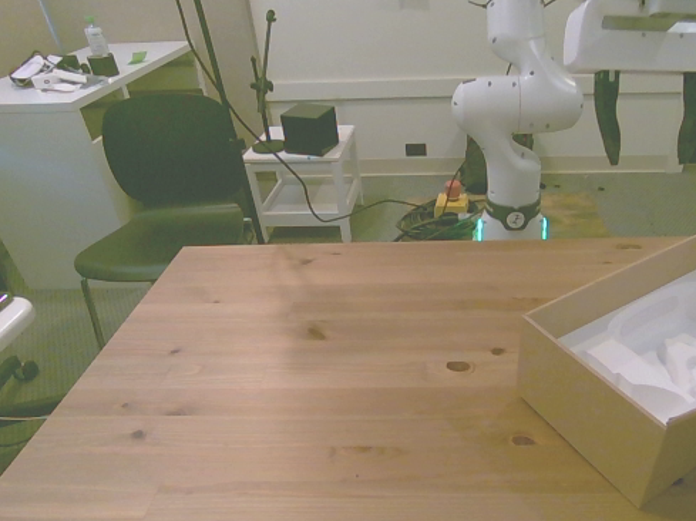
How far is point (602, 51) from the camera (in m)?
0.59
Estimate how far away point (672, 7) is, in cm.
59.1
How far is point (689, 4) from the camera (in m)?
0.60
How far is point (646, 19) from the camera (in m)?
0.60
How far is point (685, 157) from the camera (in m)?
0.64
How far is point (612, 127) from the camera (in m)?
0.62
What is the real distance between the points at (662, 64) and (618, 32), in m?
0.06
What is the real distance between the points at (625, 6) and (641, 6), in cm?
1.9
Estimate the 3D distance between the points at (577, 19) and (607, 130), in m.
0.12
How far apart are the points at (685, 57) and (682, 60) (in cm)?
0.4
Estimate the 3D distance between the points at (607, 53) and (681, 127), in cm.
13.0
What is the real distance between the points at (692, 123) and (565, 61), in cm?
16.1
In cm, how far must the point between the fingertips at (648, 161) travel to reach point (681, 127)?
5.5
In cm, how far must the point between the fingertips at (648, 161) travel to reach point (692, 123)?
6.2
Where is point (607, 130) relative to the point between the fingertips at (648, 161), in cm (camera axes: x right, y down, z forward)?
-5.3, -3.1, -1.8
